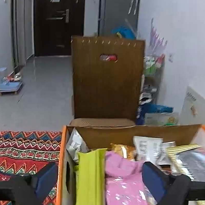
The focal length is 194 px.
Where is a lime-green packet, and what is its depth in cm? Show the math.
Pixel: (89, 186)
Edges: (75, 184), (105, 183)
Apparent size = sqrt((105 - 75)^2 + (184 - 183)^2) = 30 px
Actual size ≈ 4.5 cm
Depth = focal length * actual size / apparent size = 194 * 4.5 / 30 = 29.1 cm
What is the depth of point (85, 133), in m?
0.404
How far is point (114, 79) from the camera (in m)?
1.019
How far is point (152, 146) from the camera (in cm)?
40.9
